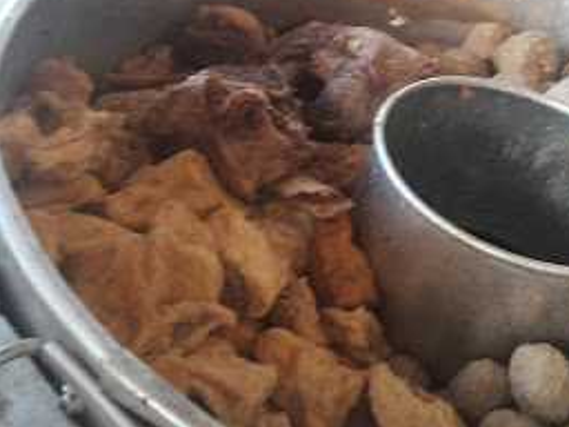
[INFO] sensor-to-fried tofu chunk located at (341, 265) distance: 50.9cm
